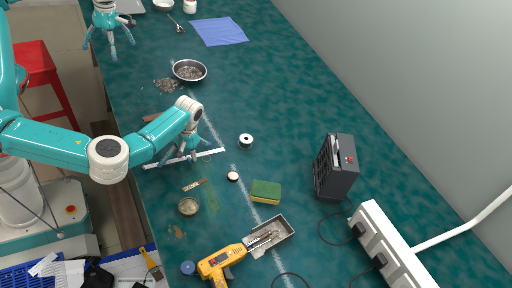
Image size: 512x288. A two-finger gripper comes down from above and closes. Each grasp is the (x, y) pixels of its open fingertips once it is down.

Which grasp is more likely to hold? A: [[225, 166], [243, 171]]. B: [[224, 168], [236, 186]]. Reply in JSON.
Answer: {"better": "B", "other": "misses"}

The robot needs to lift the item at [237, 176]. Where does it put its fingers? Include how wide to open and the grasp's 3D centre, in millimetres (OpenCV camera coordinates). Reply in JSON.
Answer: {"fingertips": [[223, 174], [242, 178]], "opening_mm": 67, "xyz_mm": [-77, 107, 1256]}

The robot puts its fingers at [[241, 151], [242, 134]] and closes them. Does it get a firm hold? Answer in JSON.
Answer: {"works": true}

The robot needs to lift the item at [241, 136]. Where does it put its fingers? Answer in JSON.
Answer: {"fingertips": [[235, 140], [255, 145]]}

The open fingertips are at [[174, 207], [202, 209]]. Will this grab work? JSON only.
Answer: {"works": true}

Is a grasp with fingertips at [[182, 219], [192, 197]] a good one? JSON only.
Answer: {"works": true}

